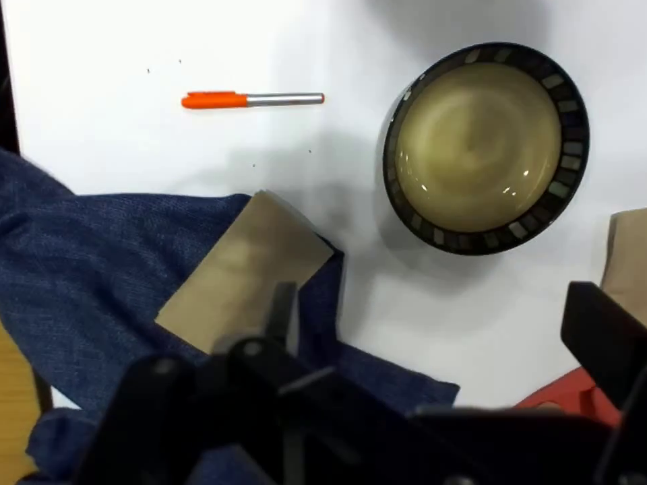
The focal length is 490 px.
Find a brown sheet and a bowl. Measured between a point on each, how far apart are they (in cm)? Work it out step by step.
Brown sheet: pixel (247, 269), depth: about 51.3 cm
Bowl: pixel (486, 147), depth: about 51.3 cm
Difference in the image plane: about 27.8 cm
Depth difference = 51.3 - 51.3 = 0.0 cm
Distance = sqrt(difference in the image plane^2 + depth difference^2) = sqrt(27.8^2 + 0.0^2) = 27.8 cm
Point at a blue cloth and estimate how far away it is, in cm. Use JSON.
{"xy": [89, 249], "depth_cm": 50.6}
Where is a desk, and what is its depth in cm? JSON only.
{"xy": [82, 48], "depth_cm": 46.2}
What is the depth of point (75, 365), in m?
0.510
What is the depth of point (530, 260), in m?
0.574
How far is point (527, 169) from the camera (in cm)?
51.4
